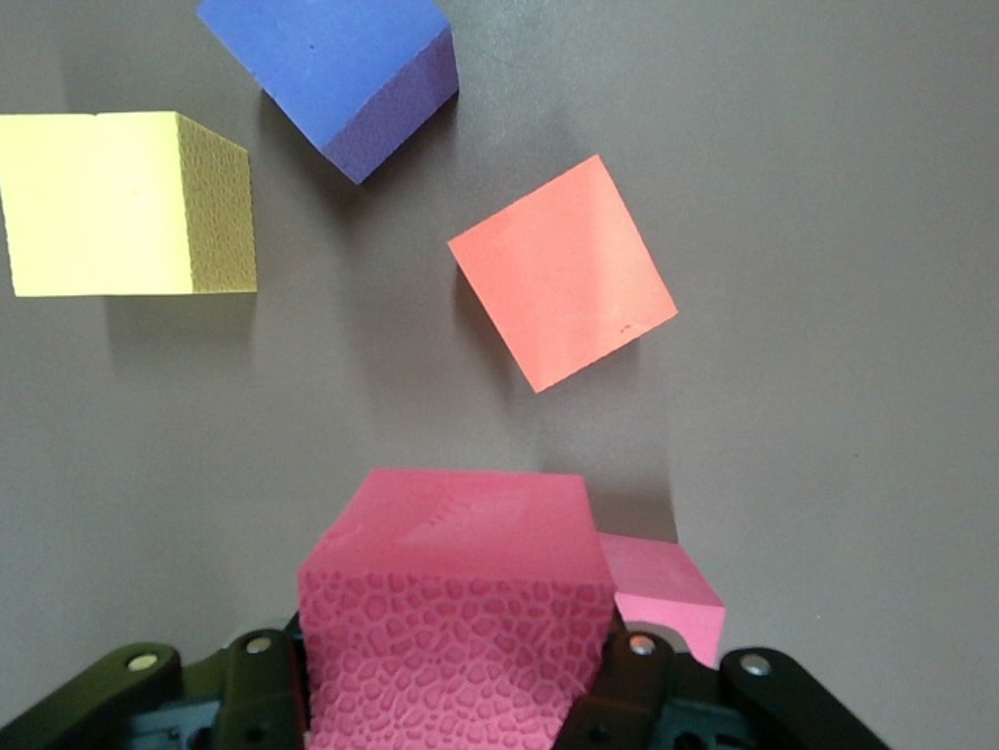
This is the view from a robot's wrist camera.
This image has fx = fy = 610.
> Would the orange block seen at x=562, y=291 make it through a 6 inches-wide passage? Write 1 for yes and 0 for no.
1
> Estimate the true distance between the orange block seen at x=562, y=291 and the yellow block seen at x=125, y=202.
approx 6 inches
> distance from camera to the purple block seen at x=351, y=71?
Approximately 8 inches.
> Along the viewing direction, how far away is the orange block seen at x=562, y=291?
Approximately 8 inches.
